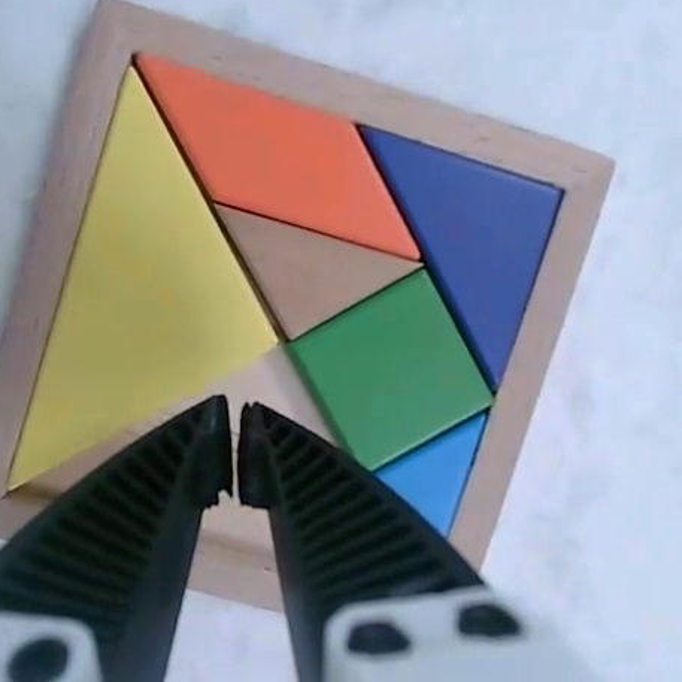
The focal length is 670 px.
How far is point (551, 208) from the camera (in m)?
0.157
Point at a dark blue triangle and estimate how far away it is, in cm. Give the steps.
Position in the image: (469, 235)
Opposite edges: (426, 260), (563, 191)
Size in pixels = √((563 − 426)² + (260 − 191)²) = 153 px
Real size ≈ 3.6 cm
Distance from the camera = focal length × real size ÷ size in pixels = 670 × 3.6 ÷ 153 = 15.8 cm
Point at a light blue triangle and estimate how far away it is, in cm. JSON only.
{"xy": [432, 475], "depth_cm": 15.8}
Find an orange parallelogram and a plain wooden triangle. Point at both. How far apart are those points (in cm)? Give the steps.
Orange parallelogram: at (275, 151), depth ≈ 15.2 cm
Plain wooden triangle: at (312, 272), depth ≈ 15.4 cm
Offset across the image ≈ 2.8 cm
Depth offset = 15.4 − 15.2 = 0.2 cm
Distance = √(offset across the image² + depth offset²) = √(2.8² + 0.2²) = 2.8 cm
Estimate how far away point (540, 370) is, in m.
0.160
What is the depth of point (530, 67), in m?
0.159
